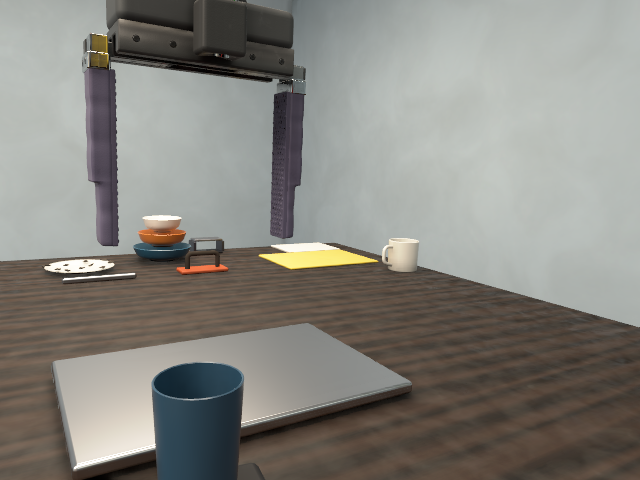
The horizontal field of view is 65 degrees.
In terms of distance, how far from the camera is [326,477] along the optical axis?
0.525m

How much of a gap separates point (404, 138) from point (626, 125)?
105.2cm

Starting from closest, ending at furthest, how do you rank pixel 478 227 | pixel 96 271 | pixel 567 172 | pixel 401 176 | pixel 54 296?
pixel 54 296, pixel 96 271, pixel 567 172, pixel 478 227, pixel 401 176

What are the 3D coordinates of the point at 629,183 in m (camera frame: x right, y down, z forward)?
(0.973, -0.178, 1.577)

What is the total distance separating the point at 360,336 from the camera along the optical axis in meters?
0.964

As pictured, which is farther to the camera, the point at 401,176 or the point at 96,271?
the point at 401,176

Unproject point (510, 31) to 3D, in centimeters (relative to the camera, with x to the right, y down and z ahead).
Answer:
(73.0, -79.9, 192.2)

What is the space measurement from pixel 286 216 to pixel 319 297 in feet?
2.731

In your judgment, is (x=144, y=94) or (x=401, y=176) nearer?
(x=401, y=176)

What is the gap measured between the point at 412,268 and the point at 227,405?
122.4cm

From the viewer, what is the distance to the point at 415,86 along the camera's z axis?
7.812ft

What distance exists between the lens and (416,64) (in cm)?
236.9

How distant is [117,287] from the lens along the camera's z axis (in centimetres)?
125.3

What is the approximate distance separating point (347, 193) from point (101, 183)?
8.497 ft

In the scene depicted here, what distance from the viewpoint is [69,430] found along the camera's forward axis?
55.3cm

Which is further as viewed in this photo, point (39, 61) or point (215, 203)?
point (215, 203)

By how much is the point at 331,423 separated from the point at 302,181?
109.53 inches

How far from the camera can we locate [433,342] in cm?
94.7

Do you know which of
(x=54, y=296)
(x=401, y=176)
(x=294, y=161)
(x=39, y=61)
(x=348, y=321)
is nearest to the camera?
(x=294, y=161)

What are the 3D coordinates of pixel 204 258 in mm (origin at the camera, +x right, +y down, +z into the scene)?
(-384, 61, 1667)

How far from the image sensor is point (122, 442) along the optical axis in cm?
53.3

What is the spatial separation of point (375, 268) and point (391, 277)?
0.129 metres

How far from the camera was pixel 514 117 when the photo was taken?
1.924 metres
